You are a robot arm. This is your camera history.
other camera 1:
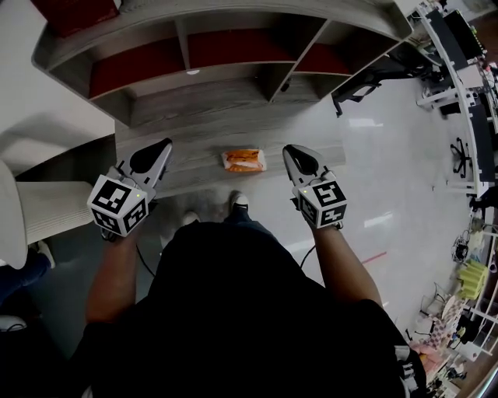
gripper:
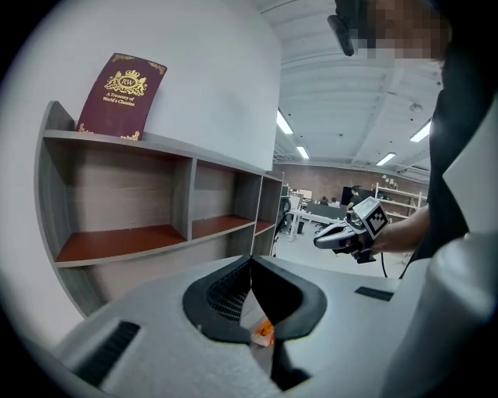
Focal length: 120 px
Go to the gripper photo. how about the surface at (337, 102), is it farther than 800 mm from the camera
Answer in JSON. {"result": true}
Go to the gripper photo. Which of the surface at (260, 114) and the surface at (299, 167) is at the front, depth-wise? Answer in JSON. {"result": "surface at (260, 114)"}
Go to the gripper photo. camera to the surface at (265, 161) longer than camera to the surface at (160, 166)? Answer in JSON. {"result": true}
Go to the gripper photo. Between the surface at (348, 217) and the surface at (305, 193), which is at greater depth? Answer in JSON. {"result": "surface at (305, 193)"}
